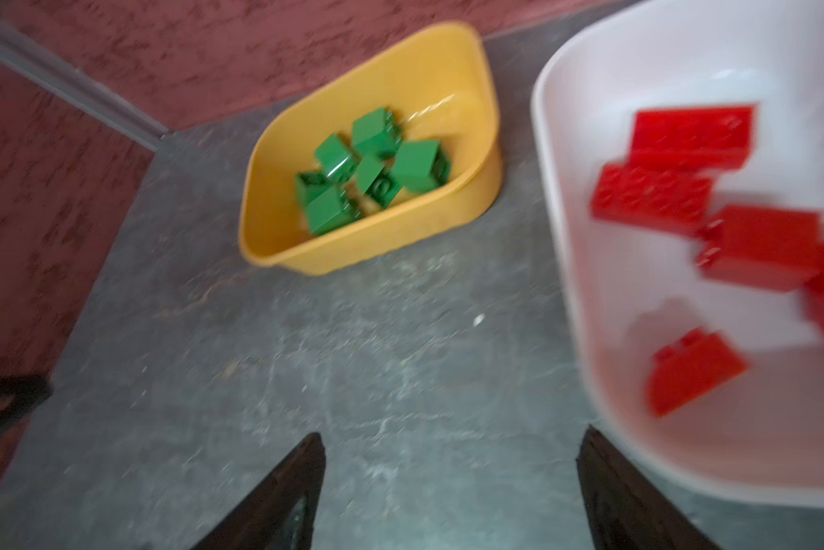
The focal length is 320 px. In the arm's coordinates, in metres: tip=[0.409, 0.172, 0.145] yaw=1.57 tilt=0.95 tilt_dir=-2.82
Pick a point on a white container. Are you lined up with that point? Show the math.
White container: pixel (797, 435)
Spot straight below the gripper: (529, 434)
Offset right in the picture ≈ 0.129 m
Offset up in the picture ≈ 0.001 m
Picture right, in the arm's axes = (cos(yaw), sin(yaw)) = (cos(1.57), sin(1.57)) = (0.001, 1.000)
Picture up, in the arm's axes = (-sin(yaw), cos(yaw)) = (-1.000, 0.001)
Move = offset right × picture right + offset up × picture up = 0.129 × (0.001, 1.000) + 0.001 × (-1.000, 0.001) = (-0.001, 0.129) m
Goal = tip + move = (0.409, 0.172) + (-0.001, 0.129) = (0.408, 0.301) m
Length of the move = √((-0.001)² + 0.129²) = 0.129 m
Lined up (within 0.02 m)? 0.129 ≥ 0.02, so no
